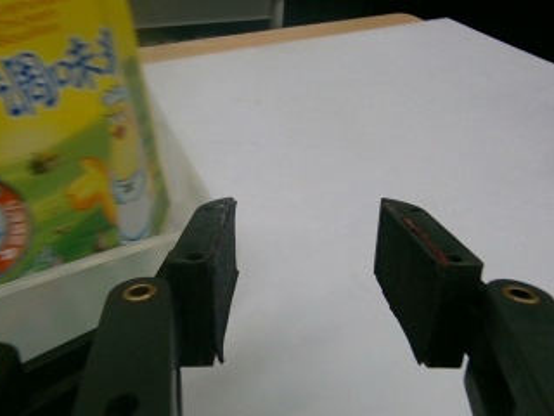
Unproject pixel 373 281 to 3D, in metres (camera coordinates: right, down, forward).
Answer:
(0.058, 0.045, 0.228)

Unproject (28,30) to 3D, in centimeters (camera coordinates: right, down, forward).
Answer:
(-8.4, -6.0, 12.3)

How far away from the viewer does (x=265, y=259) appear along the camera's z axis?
233 millimetres

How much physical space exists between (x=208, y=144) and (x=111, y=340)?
0.266 m

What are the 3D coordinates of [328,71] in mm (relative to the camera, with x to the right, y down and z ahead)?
(58, -155, 429)

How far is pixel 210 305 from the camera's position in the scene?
0.076 m

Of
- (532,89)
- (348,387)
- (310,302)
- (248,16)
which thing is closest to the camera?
(348,387)

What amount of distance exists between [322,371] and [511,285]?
0.136 metres

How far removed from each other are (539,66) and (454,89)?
0.554 ft

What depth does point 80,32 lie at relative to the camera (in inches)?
5.28

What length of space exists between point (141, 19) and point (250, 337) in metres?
1.586

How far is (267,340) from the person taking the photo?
0.643ft

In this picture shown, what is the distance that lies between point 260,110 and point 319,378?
0.250m

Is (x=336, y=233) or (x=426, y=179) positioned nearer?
(x=336, y=233)

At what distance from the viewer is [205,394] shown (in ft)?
0.570

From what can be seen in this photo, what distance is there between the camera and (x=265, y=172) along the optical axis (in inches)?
11.52

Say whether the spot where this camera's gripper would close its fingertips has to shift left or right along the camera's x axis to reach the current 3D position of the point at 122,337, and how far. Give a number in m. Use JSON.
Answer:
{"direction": "left", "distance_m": 0.033}

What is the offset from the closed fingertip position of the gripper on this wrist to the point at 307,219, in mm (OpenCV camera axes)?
(12, 1, 149)

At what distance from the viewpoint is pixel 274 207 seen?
26.7 centimetres

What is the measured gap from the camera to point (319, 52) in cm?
46.7

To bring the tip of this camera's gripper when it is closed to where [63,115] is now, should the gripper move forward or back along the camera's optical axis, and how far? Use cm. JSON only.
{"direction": "forward", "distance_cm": 2.6}

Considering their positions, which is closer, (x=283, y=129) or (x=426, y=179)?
(x=426, y=179)

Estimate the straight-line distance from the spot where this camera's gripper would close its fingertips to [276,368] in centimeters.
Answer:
10.4

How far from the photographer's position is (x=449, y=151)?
33.5cm

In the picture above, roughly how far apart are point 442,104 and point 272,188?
9.08 inches

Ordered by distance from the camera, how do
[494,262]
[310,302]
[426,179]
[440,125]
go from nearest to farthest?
[310,302], [494,262], [426,179], [440,125]

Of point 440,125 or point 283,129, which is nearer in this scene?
point 283,129
